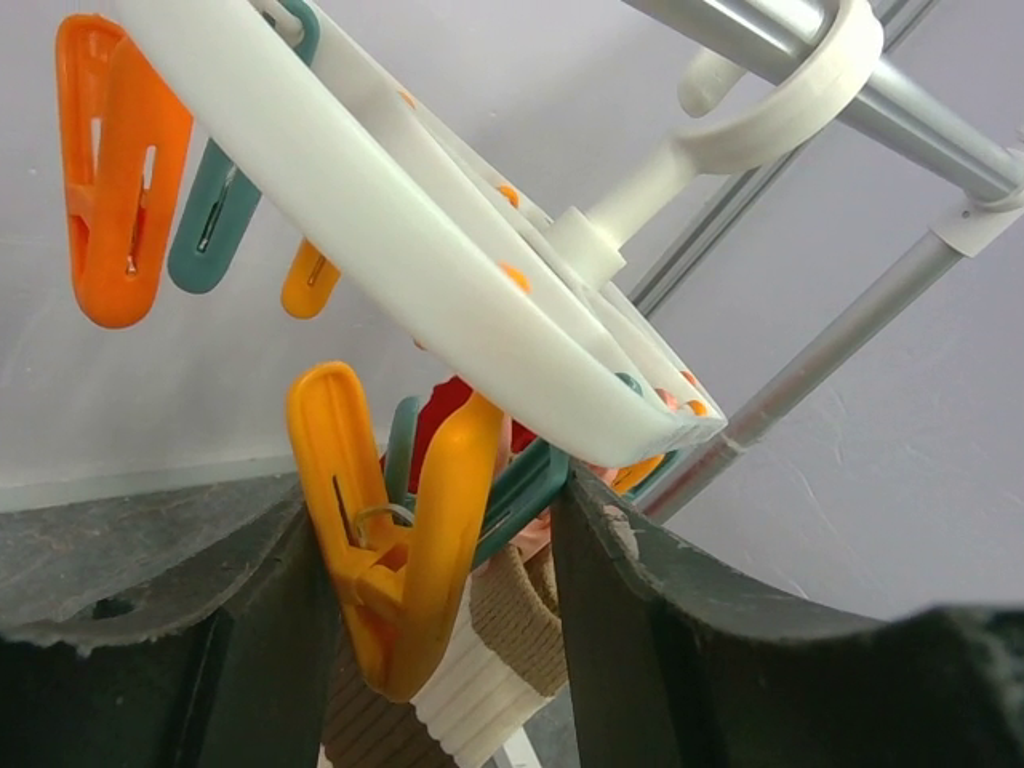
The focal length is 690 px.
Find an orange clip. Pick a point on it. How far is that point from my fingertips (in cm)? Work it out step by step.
Where the fingertips would meet: pixel (448, 472), depth ≈ 14.9 cm
Orange clip: pixel (124, 164), depth ≈ 12.0 cm
Forward = object depth - fingertip depth = 12.0 - 14.9 = -2.9 cm
Right of the fingertips ≈ -5.6 cm
Down from the fingertips ≈ -5.7 cm
Distance = sqrt(forward^2 + right^2 + down^2) = sqrt((-2.9)^2 + (-5.6)^2 + (-5.7)^2) = 8.5 cm
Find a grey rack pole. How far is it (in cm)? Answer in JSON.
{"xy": [896, 112], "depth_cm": 20.6}
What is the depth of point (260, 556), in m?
0.09
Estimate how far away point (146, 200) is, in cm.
12.8
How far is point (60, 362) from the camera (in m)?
0.49
